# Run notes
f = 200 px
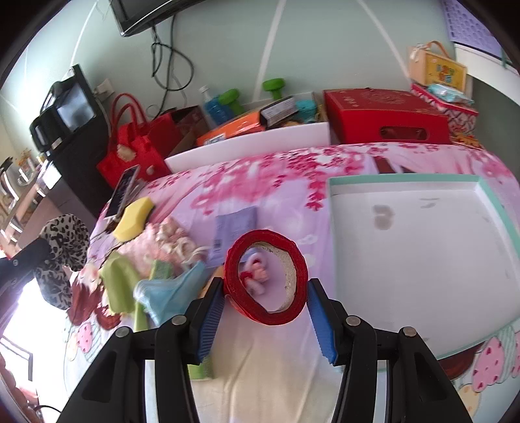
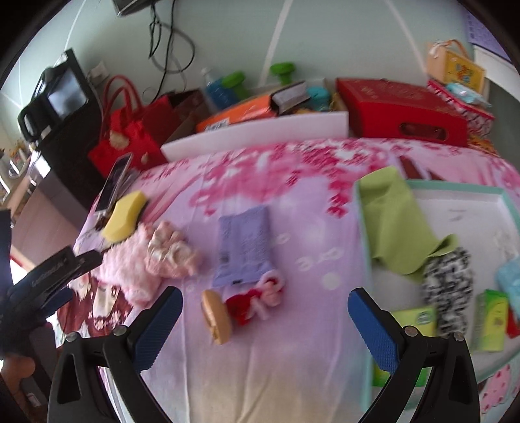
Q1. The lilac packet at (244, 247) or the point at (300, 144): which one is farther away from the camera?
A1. the point at (300, 144)

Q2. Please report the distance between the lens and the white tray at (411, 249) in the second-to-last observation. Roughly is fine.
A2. 185 mm

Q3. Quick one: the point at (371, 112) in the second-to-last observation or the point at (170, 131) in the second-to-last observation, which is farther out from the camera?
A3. the point at (170, 131) in the second-to-last observation

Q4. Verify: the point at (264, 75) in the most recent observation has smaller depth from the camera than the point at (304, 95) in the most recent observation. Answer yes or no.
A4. no

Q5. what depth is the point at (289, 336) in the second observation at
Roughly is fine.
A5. 158 mm

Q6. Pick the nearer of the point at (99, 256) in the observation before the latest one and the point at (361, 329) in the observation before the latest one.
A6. the point at (361, 329) in the observation before the latest one

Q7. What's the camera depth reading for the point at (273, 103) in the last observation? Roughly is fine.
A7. 310 mm

